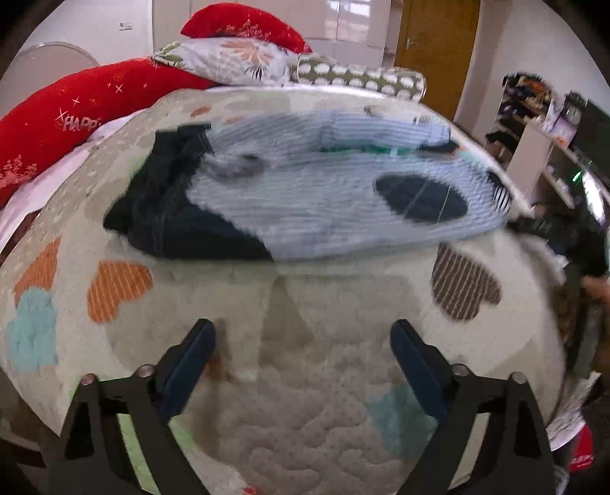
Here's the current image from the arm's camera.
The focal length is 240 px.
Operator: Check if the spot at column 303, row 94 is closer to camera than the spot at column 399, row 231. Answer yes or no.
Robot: No.
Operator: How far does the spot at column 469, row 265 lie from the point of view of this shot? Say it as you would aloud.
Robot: Sixteen centimetres.
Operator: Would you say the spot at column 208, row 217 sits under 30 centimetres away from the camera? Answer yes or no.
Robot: Yes.
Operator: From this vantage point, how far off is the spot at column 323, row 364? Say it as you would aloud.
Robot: Eleven centimetres.
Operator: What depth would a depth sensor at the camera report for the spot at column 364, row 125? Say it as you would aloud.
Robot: Twenty-three centimetres.
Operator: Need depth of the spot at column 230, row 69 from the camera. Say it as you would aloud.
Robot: Forty-eight centimetres.
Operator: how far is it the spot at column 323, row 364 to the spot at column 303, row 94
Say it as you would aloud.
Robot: Fifty-five centimetres.
